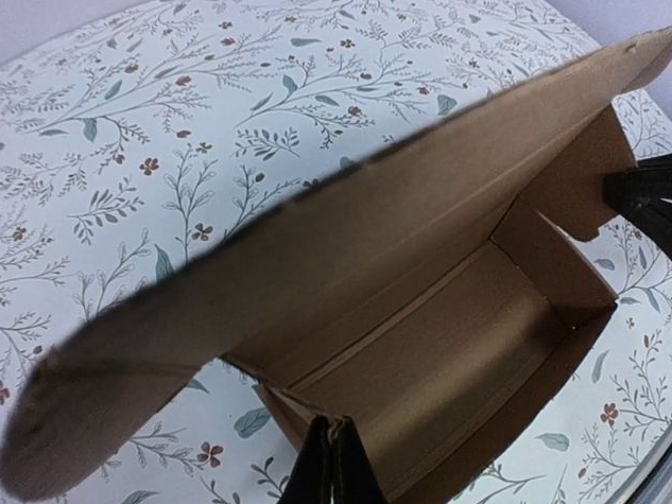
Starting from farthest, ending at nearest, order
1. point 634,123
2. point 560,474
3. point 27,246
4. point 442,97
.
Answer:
point 634,123 → point 442,97 → point 27,246 → point 560,474

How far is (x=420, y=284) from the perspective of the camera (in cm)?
20.6

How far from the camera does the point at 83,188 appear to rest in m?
0.24

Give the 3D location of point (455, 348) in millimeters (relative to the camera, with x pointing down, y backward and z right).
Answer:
(60, -210, 74)

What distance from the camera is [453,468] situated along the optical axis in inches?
6.80

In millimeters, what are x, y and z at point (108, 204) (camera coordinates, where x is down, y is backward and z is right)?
(-35, -234, -170)

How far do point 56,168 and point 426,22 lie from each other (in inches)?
17.15

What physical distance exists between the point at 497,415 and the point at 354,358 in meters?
0.10

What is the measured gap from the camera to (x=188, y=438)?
17.5cm

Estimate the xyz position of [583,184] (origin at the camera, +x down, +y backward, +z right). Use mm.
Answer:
(-33, -150, 123)

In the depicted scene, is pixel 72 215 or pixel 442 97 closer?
pixel 72 215

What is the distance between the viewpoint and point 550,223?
7.36 inches

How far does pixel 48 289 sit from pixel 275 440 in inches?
7.45

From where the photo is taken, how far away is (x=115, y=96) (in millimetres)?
284

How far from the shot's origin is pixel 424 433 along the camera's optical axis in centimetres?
19.1

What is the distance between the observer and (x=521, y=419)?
173mm

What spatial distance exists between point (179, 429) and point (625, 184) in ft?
0.85

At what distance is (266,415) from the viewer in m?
0.19

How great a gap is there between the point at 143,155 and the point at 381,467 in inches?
10.96

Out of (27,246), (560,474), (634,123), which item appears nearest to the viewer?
(560,474)

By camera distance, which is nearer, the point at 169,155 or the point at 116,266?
the point at 116,266

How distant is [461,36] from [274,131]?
0.28m
